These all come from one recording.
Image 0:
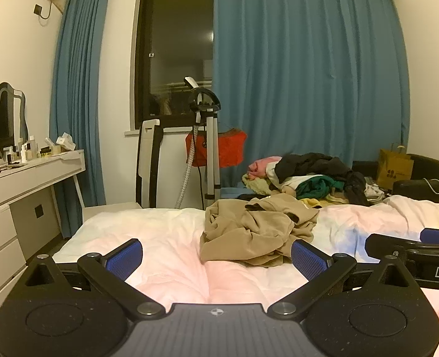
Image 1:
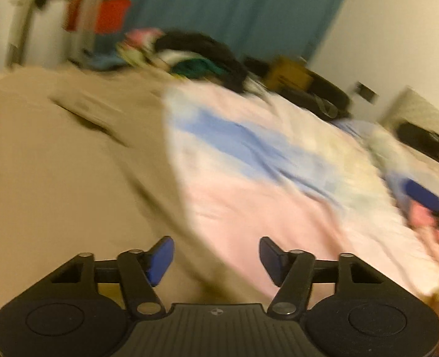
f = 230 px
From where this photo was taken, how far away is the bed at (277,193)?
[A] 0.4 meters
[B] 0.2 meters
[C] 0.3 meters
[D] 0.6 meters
[A] 0.4 meters
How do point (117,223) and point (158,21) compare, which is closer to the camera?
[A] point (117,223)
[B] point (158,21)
[A] point (117,223)
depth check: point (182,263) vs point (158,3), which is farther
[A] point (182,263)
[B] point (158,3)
[B] point (158,3)
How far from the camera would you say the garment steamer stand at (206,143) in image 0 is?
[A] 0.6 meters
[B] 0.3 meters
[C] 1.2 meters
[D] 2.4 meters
[C] 1.2 meters
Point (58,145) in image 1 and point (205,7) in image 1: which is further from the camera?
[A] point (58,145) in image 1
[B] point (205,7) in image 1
[B] point (205,7) in image 1
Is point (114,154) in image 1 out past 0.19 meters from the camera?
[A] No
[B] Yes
[B] Yes
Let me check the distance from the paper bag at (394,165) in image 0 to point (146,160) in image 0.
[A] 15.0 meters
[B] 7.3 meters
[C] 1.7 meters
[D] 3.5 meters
[C] 1.7 meters
